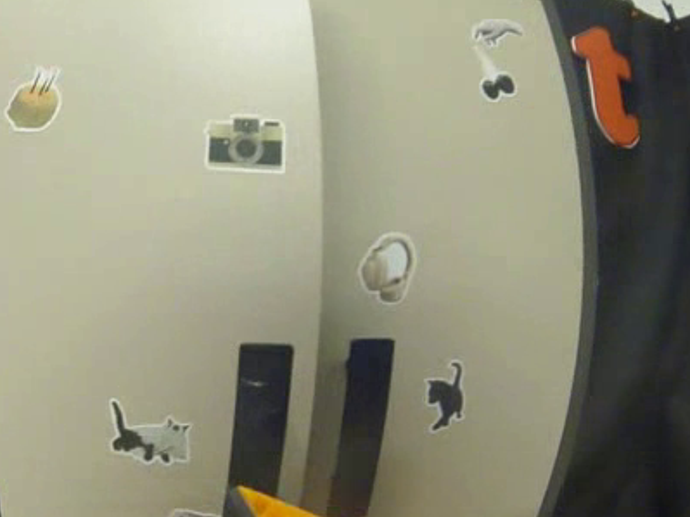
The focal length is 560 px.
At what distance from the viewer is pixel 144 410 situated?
0.890 feet

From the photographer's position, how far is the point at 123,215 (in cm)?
27.1

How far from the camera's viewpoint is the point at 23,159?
0.260 meters

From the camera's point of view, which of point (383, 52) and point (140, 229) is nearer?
point (140, 229)

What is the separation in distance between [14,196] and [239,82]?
146 mm

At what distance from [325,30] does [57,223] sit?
253 mm

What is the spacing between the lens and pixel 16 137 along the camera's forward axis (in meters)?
0.259

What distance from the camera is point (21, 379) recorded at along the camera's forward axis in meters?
0.254

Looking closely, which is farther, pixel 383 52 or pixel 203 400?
pixel 383 52

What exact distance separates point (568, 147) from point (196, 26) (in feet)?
1.068

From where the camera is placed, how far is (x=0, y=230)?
0.836 feet

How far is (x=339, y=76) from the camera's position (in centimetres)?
38.1

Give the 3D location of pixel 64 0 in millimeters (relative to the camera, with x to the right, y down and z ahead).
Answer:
(-155, -183, 272)

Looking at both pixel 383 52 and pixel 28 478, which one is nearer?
pixel 28 478

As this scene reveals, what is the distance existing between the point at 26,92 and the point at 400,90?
0.260 meters

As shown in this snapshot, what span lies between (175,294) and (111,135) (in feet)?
0.343

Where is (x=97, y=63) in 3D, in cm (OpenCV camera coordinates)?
(-13.2, -12.8, 27.3)

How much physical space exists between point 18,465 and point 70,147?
21.0 centimetres

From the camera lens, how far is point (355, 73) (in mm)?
385

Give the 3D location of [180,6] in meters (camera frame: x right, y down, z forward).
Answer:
(-0.085, -0.171, 0.287)

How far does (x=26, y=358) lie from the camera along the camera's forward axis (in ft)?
0.839
